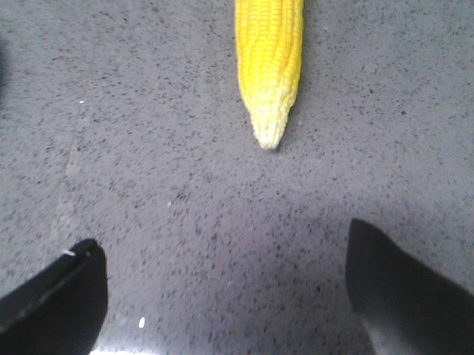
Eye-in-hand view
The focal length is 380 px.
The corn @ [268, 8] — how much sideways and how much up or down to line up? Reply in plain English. 3 centimetres right and 7 centimetres up to line up with the corn.
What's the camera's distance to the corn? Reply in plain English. 26 centimetres, roughly.
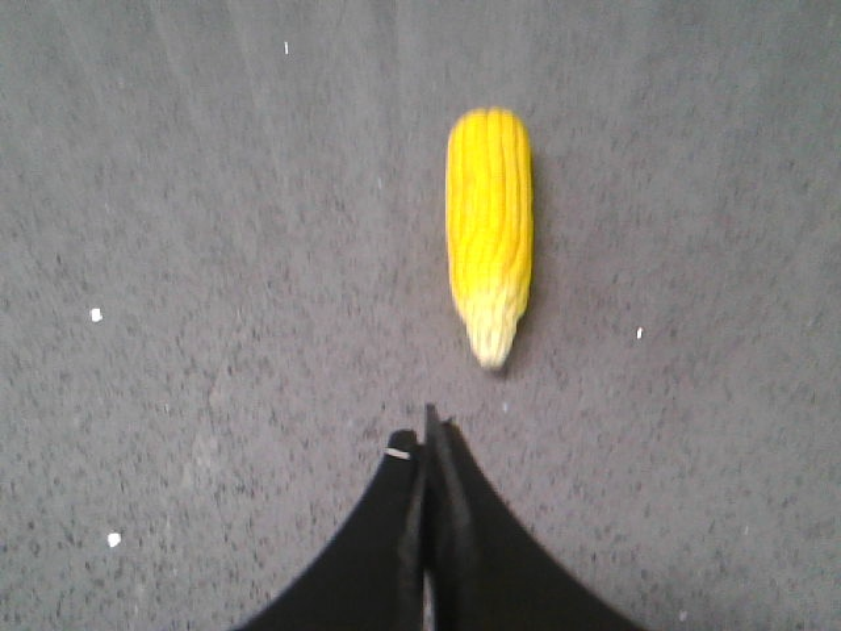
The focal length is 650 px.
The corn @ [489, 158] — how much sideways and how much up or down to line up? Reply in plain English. 4 centimetres right and 2 centimetres up to line up with the corn.
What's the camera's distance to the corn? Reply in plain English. 37 centimetres, roughly.
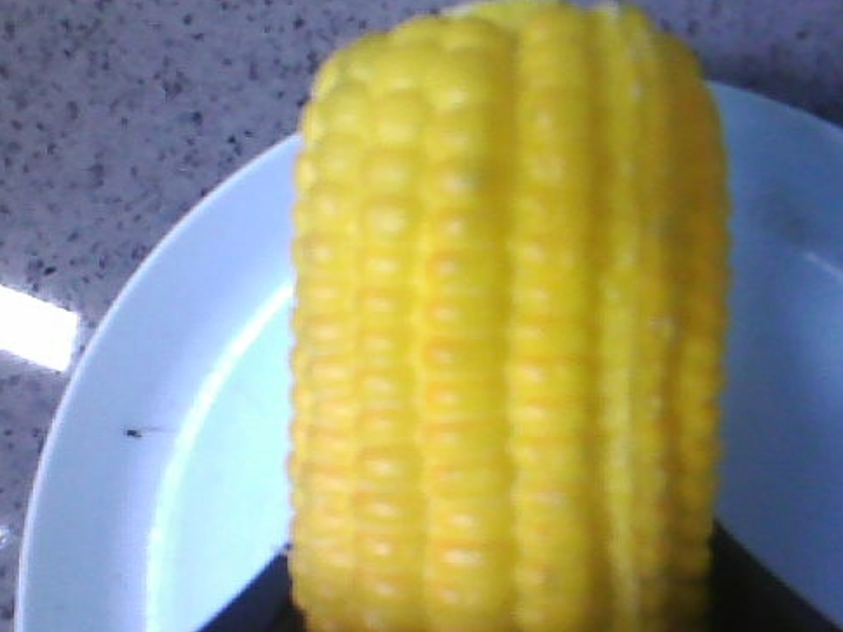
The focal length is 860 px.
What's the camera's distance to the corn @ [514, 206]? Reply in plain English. 9 centimetres, roughly.
